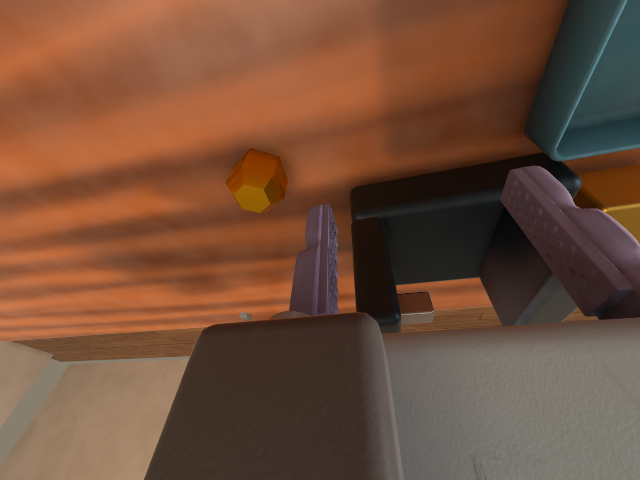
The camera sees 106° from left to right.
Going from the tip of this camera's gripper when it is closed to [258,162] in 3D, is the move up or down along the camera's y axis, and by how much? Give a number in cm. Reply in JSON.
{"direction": "up", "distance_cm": 4.1}

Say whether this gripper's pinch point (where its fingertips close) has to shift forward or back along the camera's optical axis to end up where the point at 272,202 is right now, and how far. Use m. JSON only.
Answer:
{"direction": "forward", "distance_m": 0.053}

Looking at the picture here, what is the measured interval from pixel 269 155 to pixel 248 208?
4.1 cm

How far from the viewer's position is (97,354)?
3.297m

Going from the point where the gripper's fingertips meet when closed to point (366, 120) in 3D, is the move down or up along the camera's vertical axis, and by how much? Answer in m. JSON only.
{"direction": "up", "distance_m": 0.065}

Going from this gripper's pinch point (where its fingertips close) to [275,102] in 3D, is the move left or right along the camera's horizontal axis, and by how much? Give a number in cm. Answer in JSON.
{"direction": "left", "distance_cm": 3.5}

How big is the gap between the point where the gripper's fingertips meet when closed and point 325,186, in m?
0.085

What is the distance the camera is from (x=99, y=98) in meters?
0.154

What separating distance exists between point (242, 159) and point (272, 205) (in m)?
0.038

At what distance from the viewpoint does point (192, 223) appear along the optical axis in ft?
0.770

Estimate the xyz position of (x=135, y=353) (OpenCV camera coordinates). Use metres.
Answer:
(-2.418, 1.488, 3.193)

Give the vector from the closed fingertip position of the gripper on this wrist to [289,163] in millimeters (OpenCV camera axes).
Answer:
(-30, -45, 65)

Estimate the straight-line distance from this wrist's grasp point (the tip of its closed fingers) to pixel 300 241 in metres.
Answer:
0.133

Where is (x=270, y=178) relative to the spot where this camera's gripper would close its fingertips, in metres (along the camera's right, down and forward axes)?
(-0.040, -0.029, 0.044)

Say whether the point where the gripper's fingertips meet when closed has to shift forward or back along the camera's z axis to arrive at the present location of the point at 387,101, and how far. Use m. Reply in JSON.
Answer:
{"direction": "forward", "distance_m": 0.031}

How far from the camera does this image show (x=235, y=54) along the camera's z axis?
13.5 cm

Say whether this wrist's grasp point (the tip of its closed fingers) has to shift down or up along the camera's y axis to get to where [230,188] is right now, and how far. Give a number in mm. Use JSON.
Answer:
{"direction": "up", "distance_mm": 23}

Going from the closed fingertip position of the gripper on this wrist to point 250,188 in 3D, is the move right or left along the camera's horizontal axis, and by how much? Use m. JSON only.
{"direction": "left", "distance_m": 0.053}

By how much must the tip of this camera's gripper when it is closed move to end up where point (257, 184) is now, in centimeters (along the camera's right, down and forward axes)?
(-4.8, -2.5, 4.2)

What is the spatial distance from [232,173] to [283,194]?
38mm
